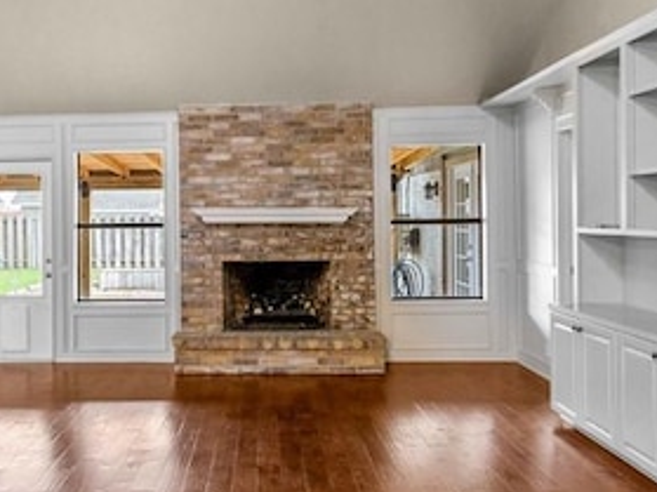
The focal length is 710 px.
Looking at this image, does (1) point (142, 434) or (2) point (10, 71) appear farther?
(2) point (10, 71)

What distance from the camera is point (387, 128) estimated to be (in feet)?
22.5

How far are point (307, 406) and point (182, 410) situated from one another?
0.90 meters

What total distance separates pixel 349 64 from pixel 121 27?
6.55 feet

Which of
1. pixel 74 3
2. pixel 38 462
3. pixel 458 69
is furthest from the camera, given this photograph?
pixel 458 69

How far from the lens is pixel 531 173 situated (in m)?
6.67

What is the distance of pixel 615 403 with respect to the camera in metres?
4.27

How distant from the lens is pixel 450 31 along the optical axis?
19.5 ft

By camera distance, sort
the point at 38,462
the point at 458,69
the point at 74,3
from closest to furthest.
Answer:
the point at 38,462, the point at 74,3, the point at 458,69

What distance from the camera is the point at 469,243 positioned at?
7.06 m

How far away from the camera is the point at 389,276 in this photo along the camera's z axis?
695 cm

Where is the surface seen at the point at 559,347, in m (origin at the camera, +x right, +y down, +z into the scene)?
(1.44, 0.63, 4.98)

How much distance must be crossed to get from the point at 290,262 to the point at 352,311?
0.72 m

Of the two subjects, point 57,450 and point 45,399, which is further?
point 45,399

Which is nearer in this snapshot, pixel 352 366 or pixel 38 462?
pixel 38 462

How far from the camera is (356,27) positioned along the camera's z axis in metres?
5.78

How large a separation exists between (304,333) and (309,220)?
1008 mm

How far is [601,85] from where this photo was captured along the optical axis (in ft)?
15.6

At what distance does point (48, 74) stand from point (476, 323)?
4561 mm

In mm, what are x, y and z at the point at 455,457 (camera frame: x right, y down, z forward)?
(672, 1163, 4285)

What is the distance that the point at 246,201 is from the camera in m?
6.61

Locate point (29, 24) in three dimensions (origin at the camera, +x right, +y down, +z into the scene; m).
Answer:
(-2.43, -1.80, 5.37)

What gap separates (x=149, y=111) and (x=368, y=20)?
90.4 inches
